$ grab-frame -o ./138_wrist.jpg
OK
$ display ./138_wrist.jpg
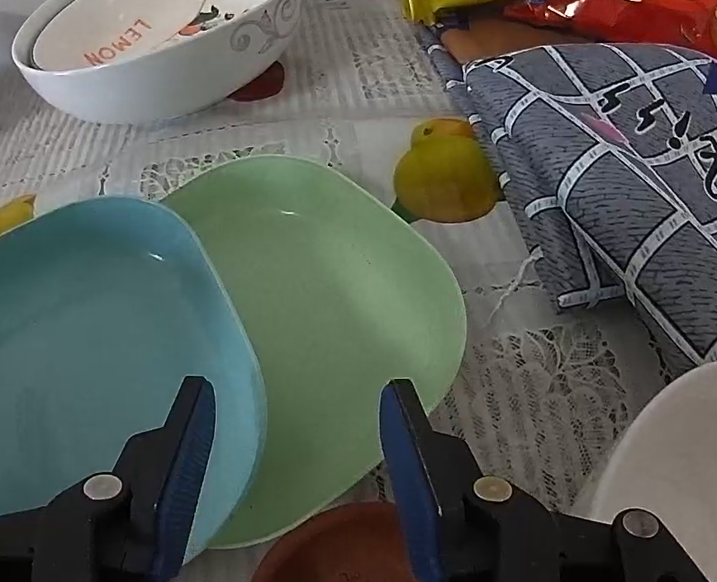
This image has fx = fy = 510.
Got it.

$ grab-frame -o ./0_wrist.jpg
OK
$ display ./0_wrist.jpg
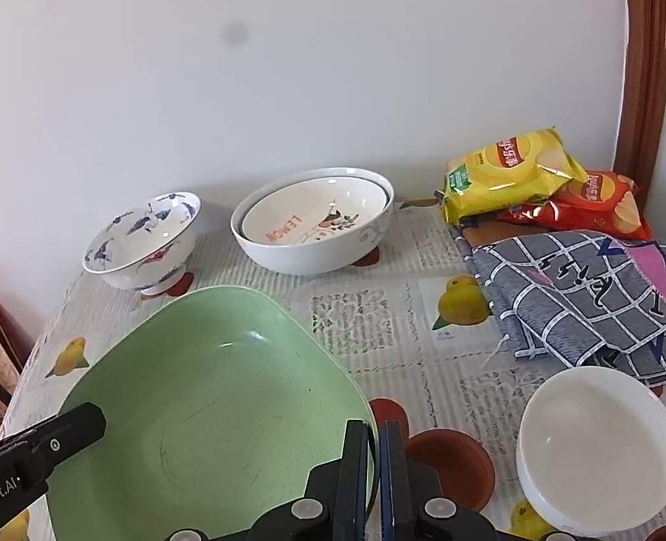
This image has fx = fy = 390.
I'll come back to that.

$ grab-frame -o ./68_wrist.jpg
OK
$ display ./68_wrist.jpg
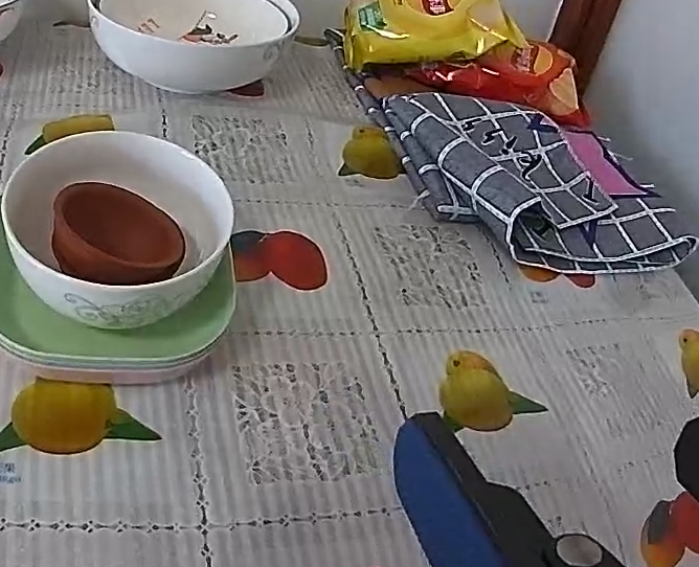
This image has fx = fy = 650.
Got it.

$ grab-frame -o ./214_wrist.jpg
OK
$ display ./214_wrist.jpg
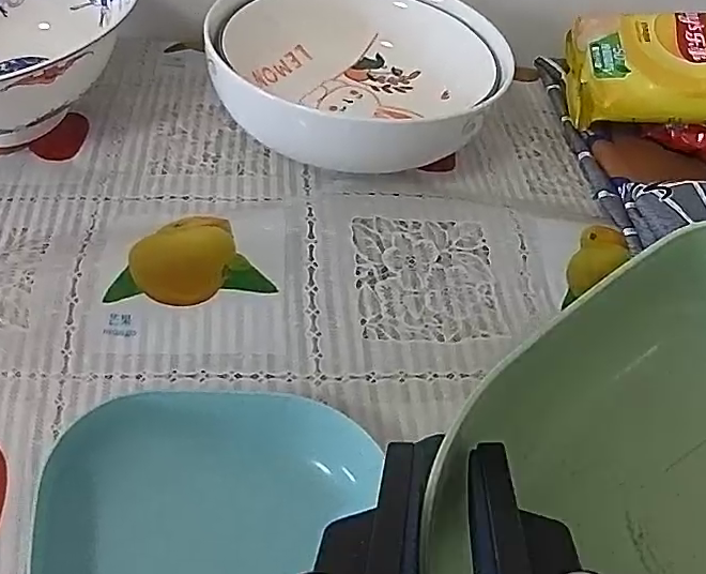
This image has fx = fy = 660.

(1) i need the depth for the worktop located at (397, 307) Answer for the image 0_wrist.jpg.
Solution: about 38 centimeters
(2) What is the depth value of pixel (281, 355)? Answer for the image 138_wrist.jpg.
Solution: about 19 centimeters
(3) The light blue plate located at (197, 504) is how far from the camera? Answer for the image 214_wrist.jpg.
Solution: about 25 centimeters
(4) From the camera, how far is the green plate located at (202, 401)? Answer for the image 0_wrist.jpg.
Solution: about 16 centimeters
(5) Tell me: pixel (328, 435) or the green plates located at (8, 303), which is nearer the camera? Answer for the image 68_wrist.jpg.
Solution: the green plates located at (8, 303)
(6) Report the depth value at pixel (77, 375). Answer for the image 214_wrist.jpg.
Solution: about 29 centimeters
